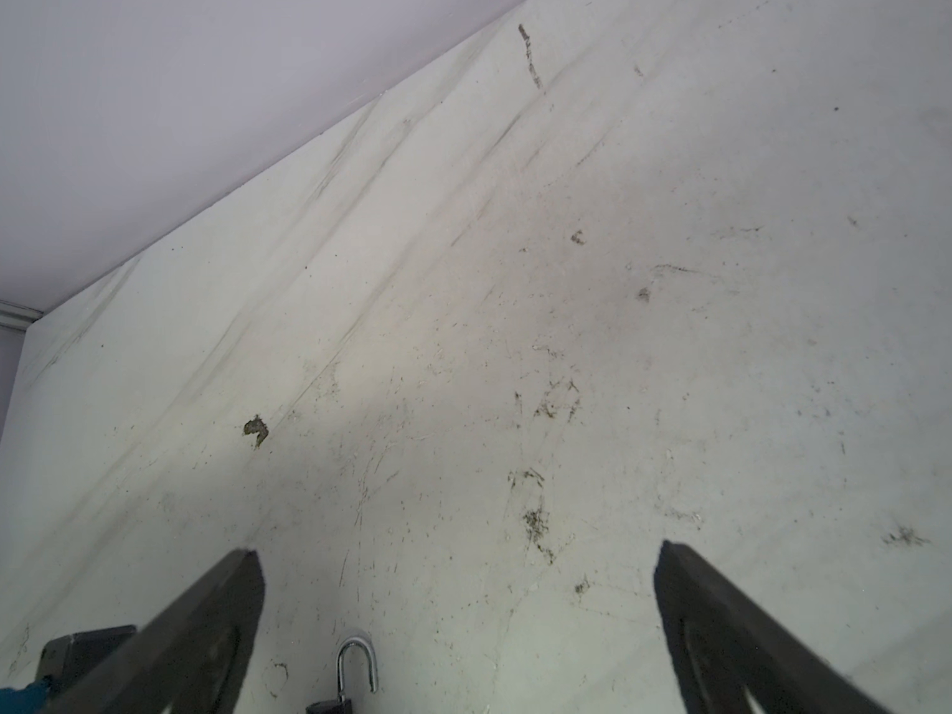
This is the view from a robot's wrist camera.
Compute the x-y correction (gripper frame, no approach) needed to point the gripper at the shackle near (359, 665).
It's 2.3 in to the left and 8.3 in down.
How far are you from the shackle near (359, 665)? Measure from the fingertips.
About 9.2 in straight-line.
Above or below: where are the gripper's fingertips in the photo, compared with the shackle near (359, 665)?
The gripper's fingertips appear above the shackle near (359, 665) in the photo.
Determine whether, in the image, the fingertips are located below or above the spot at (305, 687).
In the image, the fingertips are above the spot at (305, 687).
